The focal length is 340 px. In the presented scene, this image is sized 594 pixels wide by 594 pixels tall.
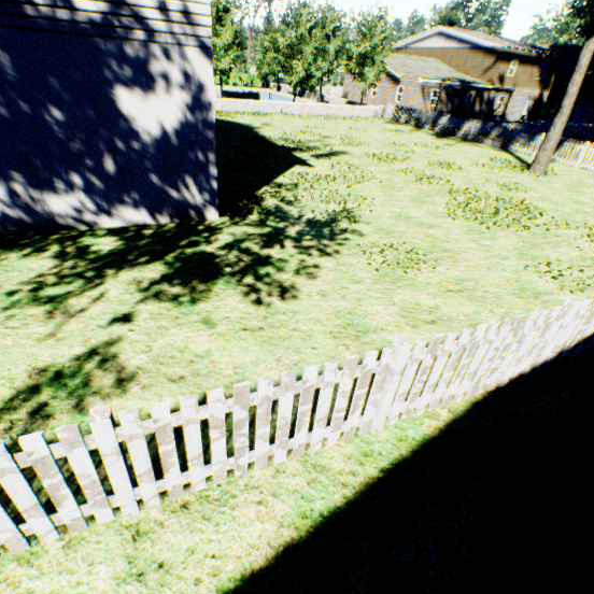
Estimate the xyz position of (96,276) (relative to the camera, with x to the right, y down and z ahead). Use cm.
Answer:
(-352, -37, 597)

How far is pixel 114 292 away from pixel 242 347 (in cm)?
250

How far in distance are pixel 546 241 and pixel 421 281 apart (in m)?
4.93

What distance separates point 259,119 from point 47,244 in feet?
69.5

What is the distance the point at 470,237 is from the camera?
29.5 ft

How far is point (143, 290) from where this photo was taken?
5.75 meters

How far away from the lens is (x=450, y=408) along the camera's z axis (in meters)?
4.28

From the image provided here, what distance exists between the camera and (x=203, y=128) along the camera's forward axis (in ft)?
23.9

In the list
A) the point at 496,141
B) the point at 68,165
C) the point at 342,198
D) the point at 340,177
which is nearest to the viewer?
the point at 68,165

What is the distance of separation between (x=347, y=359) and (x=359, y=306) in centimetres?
308

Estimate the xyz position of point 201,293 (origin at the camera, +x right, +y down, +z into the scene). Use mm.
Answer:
(-1621, -70, 5822)

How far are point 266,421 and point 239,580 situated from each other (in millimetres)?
1161

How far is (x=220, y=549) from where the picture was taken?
286 centimetres

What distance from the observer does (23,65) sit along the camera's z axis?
18.7 feet

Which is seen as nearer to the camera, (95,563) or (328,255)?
(95,563)

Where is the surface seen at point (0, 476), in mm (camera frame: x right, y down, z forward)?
(-1885, 1136, 2191)

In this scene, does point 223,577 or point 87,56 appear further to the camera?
point 87,56

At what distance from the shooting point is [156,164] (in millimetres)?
7320

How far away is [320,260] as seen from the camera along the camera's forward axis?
23.5 feet

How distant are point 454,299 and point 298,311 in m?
2.97

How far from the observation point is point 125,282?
5.88 meters

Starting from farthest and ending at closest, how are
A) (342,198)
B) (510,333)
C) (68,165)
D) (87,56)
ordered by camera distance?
1. (342,198)
2. (68,165)
3. (87,56)
4. (510,333)
